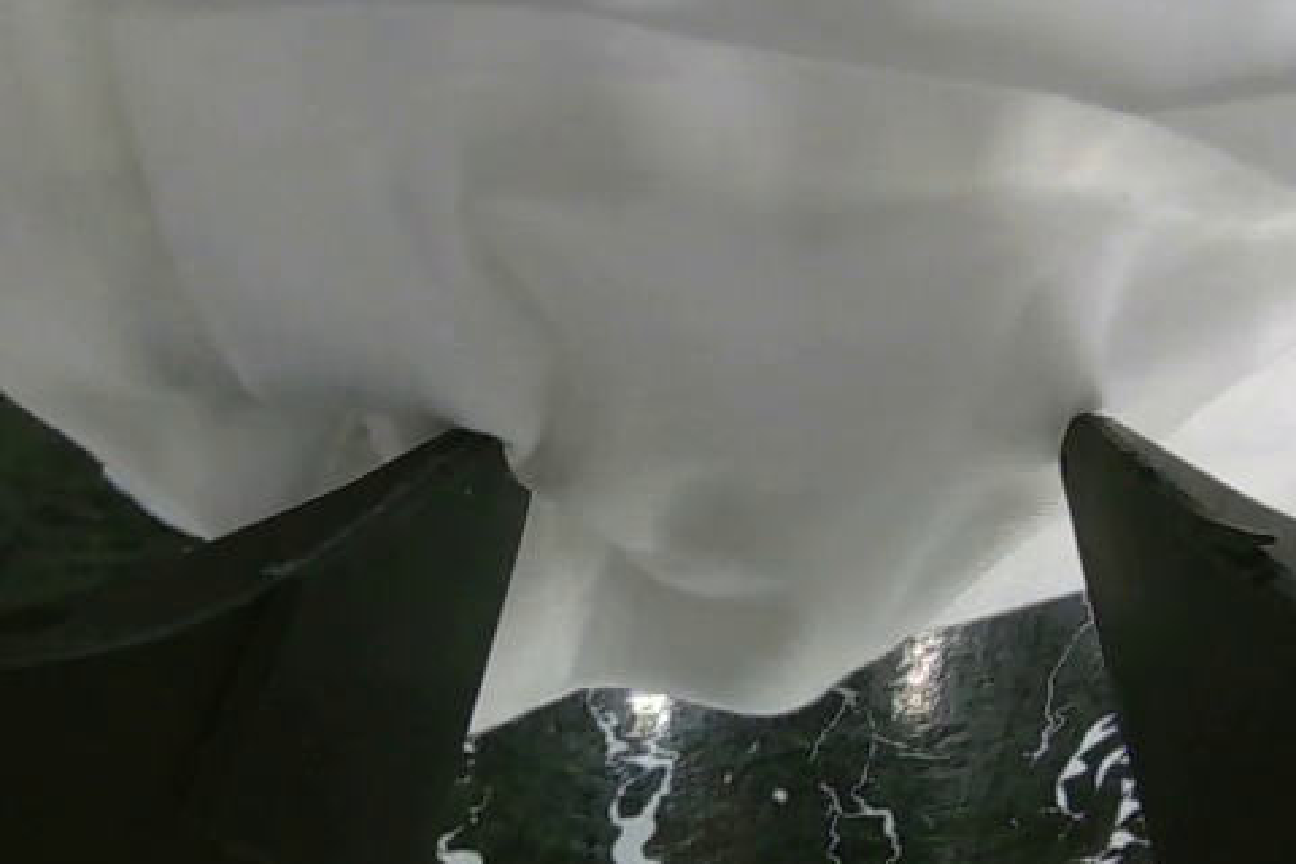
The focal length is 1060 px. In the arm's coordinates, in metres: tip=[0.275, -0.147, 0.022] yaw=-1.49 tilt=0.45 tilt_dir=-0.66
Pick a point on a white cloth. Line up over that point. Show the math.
White cloth: at (743, 112)
Spot straight below the gripper: (782, 431)
Error right in the image: about -0.002 m
Error up in the image: about 0.046 m
Image right, in the arm's axes = (cos(yaw), sin(yaw)) = (cos(-1.49), sin(-1.49)) = (0.081, -0.997)
Image up, in the arm's axes = (-sin(yaw), cos(yaw)) = (0.997, 0.081)
Move = error right * image right + error up * image up = -0.002 * (0.081, -0.997) + 0.046 * (0.997, 0.081) = (0.046, 0.006) m
Target = tip + move = (0.275, -0.147) + (0.046, 0.006) = (0.321, -0.141) m
Distance to move = sqrt(0.046^2 + 0.006^2) = 0.046 m
Lined up before moving (within 0.02 m)? 0.046 >= 0.02, so no
